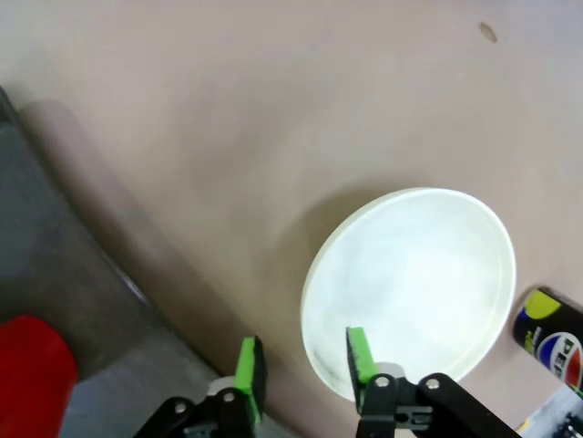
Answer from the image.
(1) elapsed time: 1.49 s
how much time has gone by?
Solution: 1.49 s
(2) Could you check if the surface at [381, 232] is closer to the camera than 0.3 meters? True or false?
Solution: true
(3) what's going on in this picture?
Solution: a gripper with green-tipped fingers is reaching over a pale tabletop with a round white dish, a pepsi can, a dark grey surface and something red on it.
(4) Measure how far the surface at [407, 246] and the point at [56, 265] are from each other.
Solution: ~0.176 meters
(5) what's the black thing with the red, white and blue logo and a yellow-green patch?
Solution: it's a pepsi can.
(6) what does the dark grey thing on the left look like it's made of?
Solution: metal, by the look of it
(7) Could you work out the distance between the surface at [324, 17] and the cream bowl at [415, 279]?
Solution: Roughly 0.143 meters in a straight line.
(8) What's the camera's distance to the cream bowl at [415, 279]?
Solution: The cream bowl at [415, 279] sits about 0.161 meters away.
